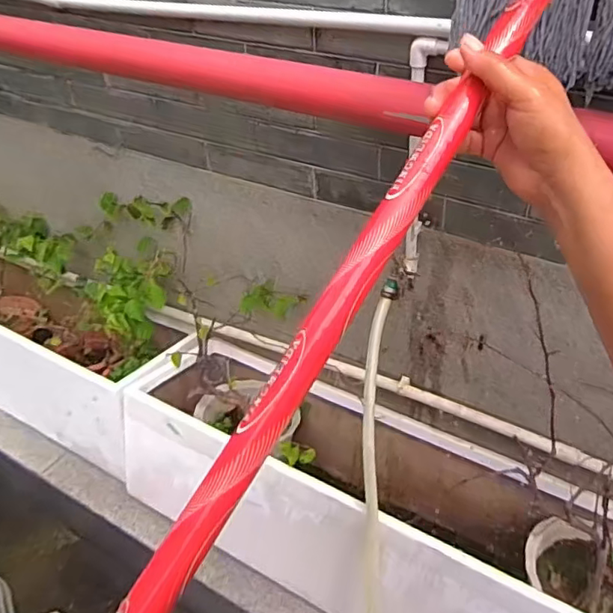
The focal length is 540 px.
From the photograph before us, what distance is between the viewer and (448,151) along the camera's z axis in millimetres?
350

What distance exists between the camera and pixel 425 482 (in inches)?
52.06

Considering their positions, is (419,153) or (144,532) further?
(144,532)

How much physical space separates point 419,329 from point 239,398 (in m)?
0.518

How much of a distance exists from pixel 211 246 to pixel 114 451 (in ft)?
1.783

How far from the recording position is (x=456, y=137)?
0.351m

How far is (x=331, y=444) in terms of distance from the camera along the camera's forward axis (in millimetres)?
1460

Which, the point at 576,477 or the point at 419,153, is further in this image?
the point at 576,477

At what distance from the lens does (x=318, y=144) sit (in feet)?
3.410

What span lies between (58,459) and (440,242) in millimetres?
1223

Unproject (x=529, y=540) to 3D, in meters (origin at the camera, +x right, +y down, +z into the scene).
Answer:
(0.441, 0.443, 1.073)

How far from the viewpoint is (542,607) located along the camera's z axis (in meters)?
0.928

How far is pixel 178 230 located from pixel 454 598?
3.215ft

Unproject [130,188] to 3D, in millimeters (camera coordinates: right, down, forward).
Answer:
(-431, -314, 1422)

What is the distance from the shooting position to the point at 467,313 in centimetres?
103.5

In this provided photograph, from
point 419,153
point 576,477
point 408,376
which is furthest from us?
point 408,376

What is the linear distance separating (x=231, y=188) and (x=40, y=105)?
25.12 inches

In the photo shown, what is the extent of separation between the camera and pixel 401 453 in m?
1.364

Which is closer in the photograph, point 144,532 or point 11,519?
point 144,532

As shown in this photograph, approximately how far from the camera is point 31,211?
175.2cm

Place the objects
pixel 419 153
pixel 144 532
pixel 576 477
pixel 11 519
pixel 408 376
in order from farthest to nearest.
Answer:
pixel 11 519, pixel 144 532, pixel 408 376, pixel 576 477, pixel 419 153

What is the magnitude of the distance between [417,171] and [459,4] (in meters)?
0.373

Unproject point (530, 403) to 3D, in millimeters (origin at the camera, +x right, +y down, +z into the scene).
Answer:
(454, 187, 1070)
